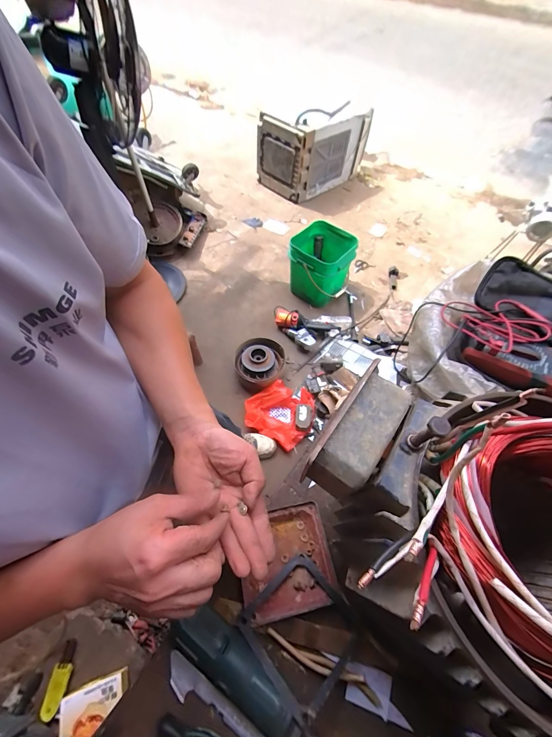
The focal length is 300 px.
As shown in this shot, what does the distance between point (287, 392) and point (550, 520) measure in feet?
3.76

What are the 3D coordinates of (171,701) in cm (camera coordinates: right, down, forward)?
(-11.9, 38.1, 34.1)

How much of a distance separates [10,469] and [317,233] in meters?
1.74

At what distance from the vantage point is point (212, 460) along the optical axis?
0.33m

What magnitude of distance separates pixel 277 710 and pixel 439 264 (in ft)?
8.07

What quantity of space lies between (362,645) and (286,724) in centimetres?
11.7

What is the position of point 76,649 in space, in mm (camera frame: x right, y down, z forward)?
(-624, 878, 932)

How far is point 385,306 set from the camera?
5.765 feet

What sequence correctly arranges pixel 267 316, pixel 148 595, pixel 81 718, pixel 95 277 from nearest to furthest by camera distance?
1. pixel 148 595
2. pixel 95 277
3. pixel 81 718
4. pixel 267 316

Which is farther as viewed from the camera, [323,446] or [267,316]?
[267,316]

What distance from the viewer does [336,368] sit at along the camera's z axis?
1494 mm

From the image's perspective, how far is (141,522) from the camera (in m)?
0.25

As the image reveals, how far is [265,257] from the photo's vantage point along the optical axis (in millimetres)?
2019

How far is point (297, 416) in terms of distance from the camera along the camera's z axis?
1.36 meters

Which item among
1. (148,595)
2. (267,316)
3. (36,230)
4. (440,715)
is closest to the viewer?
(36,230)

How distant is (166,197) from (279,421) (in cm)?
173.3

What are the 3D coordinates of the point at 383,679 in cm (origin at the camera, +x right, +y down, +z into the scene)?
(13.2, 37.8, 36.4)

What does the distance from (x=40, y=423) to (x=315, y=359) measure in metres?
1.42

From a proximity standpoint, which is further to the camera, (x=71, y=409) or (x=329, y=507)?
(x=329, y=507)

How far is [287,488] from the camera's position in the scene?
47.3 centimetres

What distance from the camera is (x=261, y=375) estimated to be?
4.740 ft

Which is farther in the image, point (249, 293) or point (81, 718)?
point (249, 293)

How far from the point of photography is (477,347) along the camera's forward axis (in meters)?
0.45
